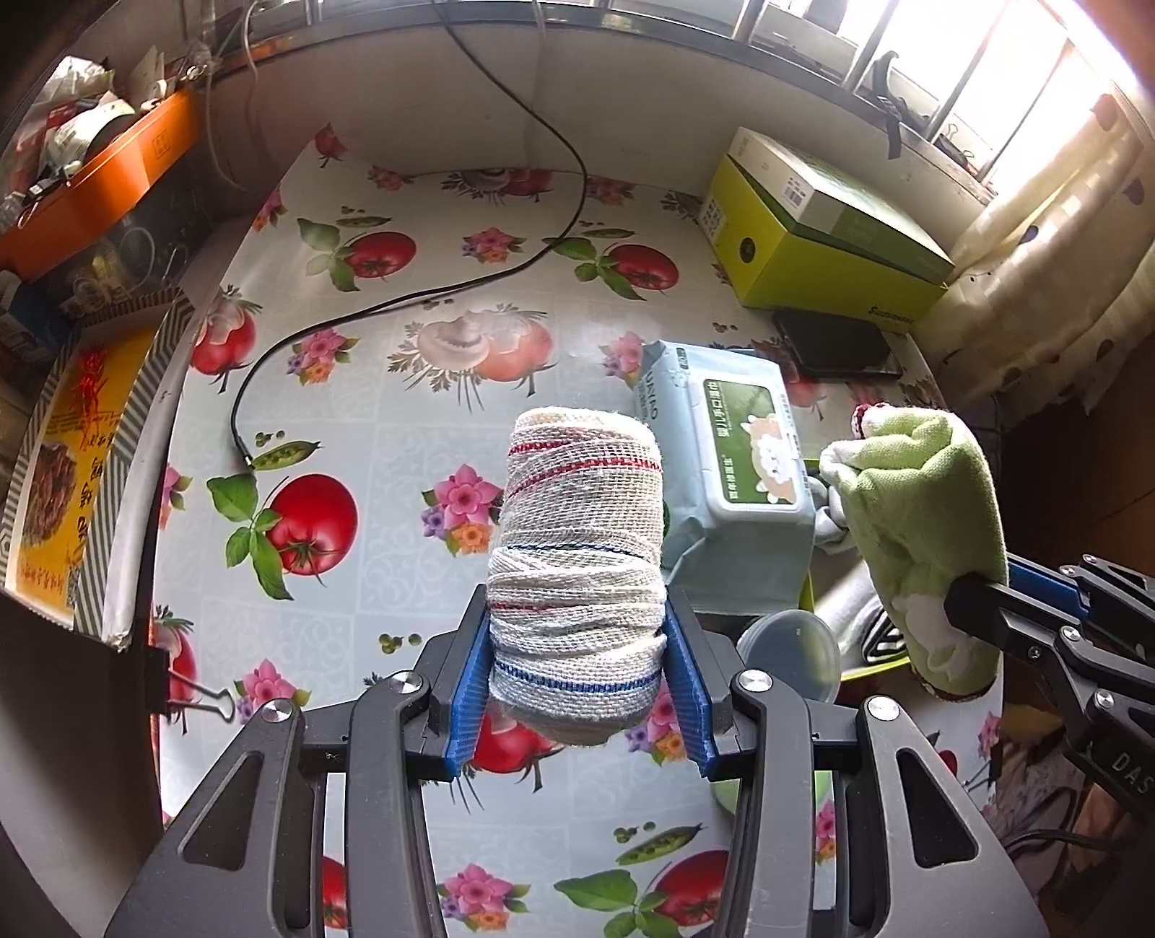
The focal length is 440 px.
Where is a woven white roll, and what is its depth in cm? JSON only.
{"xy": [575, 578], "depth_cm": 9.4}
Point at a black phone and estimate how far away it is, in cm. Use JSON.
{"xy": [831, 346], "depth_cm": 37.2}
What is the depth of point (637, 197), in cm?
42.7
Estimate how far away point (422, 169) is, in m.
0.385
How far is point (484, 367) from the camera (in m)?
0.309
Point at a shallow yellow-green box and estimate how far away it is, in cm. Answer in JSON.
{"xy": [772, 265], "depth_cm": 33.0}
